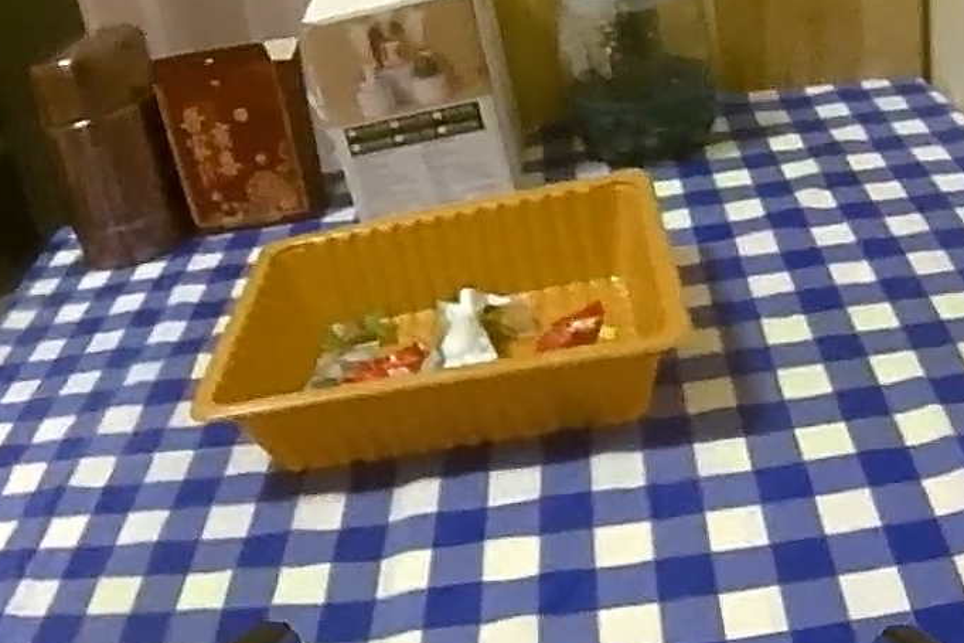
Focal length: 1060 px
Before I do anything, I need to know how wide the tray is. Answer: 28.0 centimetres.
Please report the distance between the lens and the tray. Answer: 57.7 centimetres.
